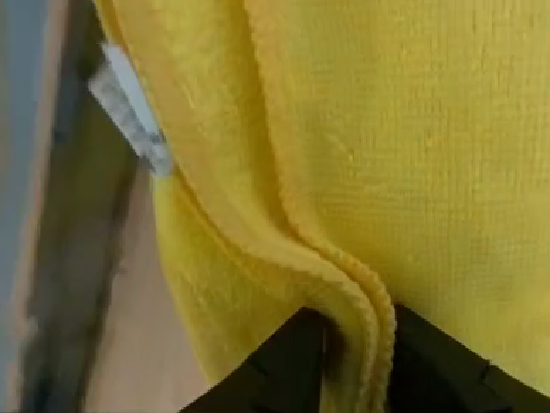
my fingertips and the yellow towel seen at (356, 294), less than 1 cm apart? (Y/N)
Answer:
N.
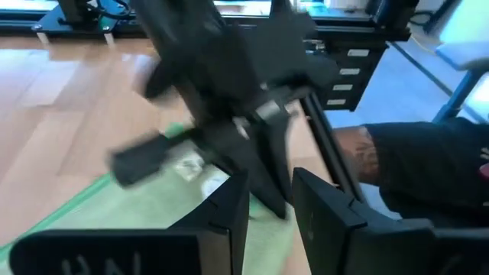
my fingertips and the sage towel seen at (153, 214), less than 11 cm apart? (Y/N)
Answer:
N.
